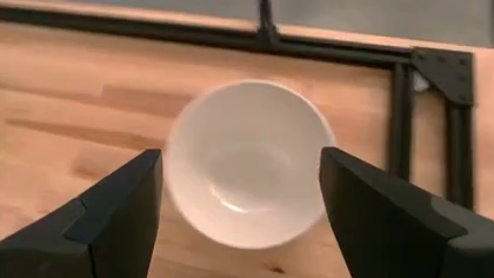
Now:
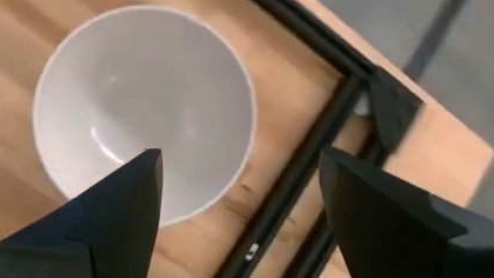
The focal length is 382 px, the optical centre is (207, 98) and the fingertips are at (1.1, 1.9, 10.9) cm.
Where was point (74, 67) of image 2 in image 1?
[183, 158]
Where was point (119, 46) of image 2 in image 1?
[208, 131]
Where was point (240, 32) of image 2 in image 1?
[295, 82]
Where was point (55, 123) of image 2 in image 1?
[190, 201]
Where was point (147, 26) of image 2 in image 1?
[220, 106]
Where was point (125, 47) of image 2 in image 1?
[212, 131]
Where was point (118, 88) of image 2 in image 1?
[221, 161]
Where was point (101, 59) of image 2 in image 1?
[200, 146]
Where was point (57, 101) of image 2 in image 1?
[182, 186]
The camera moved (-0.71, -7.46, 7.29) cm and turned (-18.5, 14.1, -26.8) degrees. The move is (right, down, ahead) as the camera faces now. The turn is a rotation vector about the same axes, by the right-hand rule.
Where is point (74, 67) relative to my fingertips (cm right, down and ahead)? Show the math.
Same point in image 1: (183, 158)
Lens distortion: small
With the camera's turn undone = (183, 158) rotated by (18.5, -14.1, 26.8) degrees = (90, -4)
Disparity in y = -4 - 67 = -71 px
Pixels from centre = -4 - 98 = -102 px
Depth = (focal length * move down - pixels from centre * move ahead) / disparity = (382 * (-7.46) - (-102) * 7.29) / (-71) = (-2849.72 - (-743.58)) / (-71) = -2106.14 / (-71) = 29.7 cm
Right of the camera = (x - centre x) * depth / focal length = (74 - 207) * 29.7 / 382 = -10.3 cm
Down from the camera = (y - centre y) * depth / focal length = (67 - 98) * 29.7 / 382 = -2.4 cm
Offset = (right, down, depth) - fingertips = (-10.3, -2.4, 29.7) - (1.1, 1.9, 10.9) = (-11.4, -4.3, 18.8) cm
If I closed now, would that point be between the fingertips? no
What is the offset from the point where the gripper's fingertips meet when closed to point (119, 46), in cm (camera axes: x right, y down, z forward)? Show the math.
Same point in image 1: (208, 131)
Lens distortion: small
With the camera's turn undone = (208, 131) rotated by (18.5, -14.1, 26.8) degrees = (127, -17)
Disparity in y = -17 - 46 = -63 px
Pixels from centre = -17 - 98 = -115 px
Depth = (focal length * move down - pixels from centre * move ahead) / disparity = (382 * (-7.46) - (-115) * 7.29) / (-63) = (-2849.72 - (-838.35)) / (-63) = -2011.37 / (-63) = 31.9 cm
Right of the camera = (x - centre x) * depth / focal length = (119 - 207) * 31.9 / 382 = -7.3 cm
Down from the camera = (y - centre y) * depth / focal length = (46 - 98) * 31.9 / 382 = -4.3 cm
Offset = (right, down, depth) - fingertips = (-7.3, -4.3, 31.9) - (1.1, 1.9, 10.9) = (-8.4, -6.2, 21.0) cm
If I closed now, would that point be between the fingertips? no
